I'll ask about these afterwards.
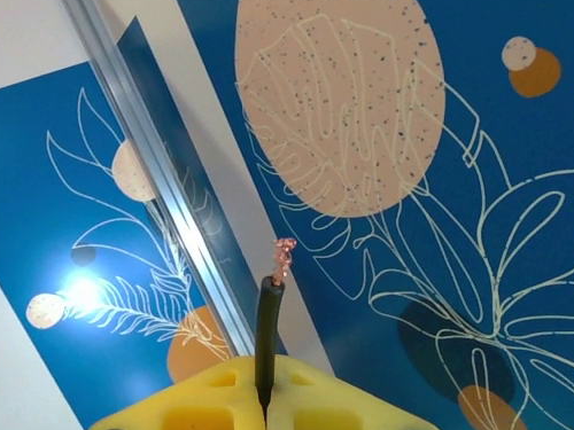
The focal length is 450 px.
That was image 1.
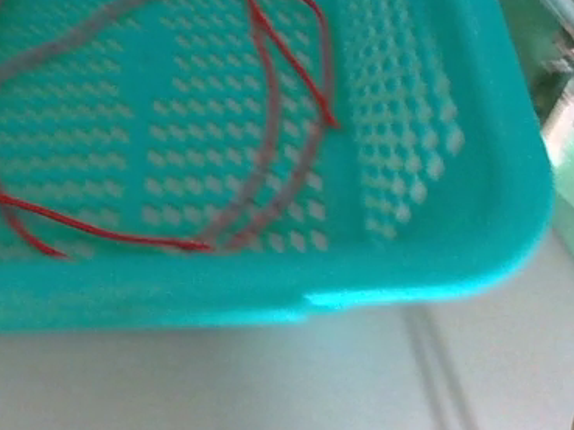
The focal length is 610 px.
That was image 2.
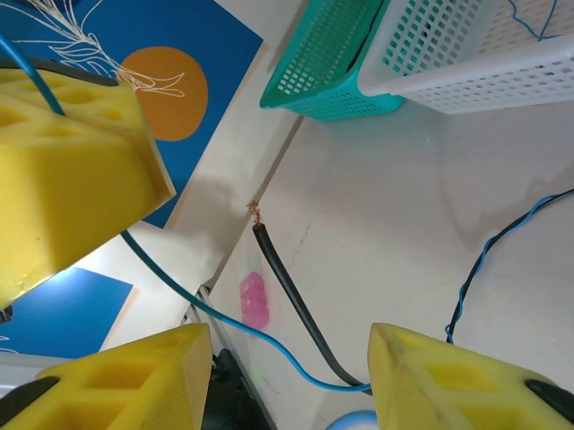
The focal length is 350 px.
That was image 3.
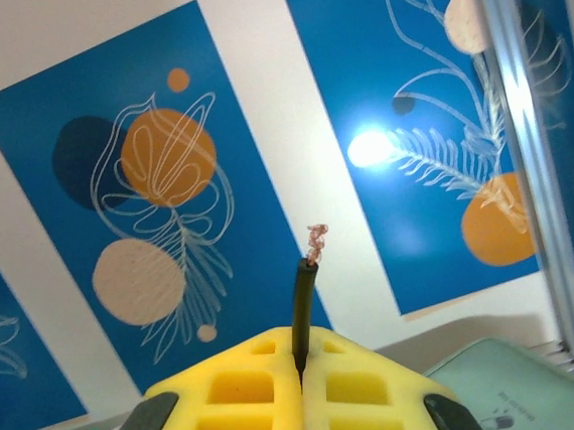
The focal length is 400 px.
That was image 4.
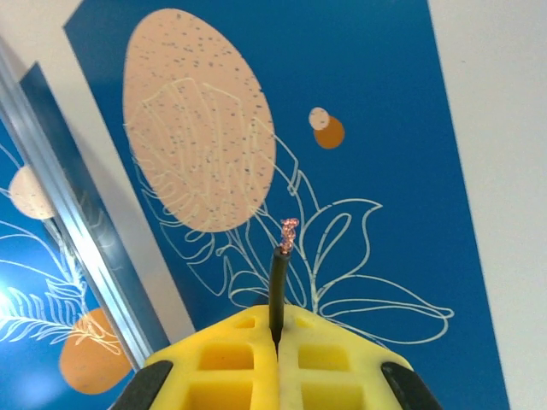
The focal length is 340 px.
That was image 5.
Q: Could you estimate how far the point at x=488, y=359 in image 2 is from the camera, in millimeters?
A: 234
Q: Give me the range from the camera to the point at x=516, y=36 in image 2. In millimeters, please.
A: 228
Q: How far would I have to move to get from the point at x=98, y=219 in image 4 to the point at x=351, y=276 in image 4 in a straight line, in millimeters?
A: 457
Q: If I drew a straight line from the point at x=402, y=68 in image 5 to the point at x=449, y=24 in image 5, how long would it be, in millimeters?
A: 33
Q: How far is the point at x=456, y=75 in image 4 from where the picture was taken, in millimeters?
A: 593
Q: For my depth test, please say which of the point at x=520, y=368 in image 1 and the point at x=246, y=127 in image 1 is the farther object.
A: point at x=246, y=127 in image 1
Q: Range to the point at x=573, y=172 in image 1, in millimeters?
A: 246
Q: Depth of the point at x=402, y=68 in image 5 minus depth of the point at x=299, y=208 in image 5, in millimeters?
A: -95
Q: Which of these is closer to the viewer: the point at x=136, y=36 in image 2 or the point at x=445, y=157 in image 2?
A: point at x=445, y=157 in image 2
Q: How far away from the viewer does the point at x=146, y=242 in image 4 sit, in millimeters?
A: 707
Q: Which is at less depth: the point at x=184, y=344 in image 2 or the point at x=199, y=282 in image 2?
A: point at x=199, y=282 in image 2
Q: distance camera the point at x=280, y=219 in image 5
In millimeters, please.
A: 320
